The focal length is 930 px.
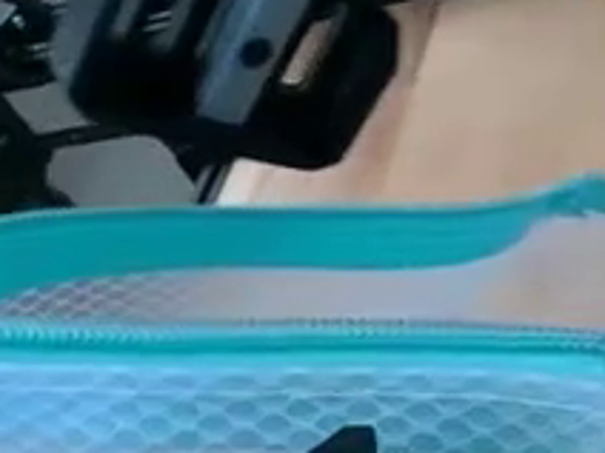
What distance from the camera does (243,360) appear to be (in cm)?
11.8

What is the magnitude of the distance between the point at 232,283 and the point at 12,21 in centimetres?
49.8

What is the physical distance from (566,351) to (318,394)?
31 millimetres

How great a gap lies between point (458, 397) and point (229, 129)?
8.7cm

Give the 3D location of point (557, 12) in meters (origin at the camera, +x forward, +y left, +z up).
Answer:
(0.456, -0.127, 0.107)

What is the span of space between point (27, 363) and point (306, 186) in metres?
0.331

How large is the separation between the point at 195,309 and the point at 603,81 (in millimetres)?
258

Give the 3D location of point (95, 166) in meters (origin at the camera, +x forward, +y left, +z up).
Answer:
(1.895, 0.386, 0.110)

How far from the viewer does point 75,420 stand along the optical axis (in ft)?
0.428

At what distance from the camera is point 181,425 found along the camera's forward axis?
125 millimetres

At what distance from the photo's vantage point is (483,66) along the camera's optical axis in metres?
0.453

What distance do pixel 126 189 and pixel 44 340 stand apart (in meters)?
1.679

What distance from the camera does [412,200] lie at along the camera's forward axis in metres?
0.409

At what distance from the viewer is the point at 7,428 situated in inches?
5.36

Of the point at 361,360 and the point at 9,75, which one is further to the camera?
the point at 9,75

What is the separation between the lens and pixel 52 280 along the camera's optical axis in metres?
0.207

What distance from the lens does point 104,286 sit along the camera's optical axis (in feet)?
0.698

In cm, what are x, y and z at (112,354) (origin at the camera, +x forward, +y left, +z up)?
(12.5, 2.4, -1.7)

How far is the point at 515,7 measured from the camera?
477mm
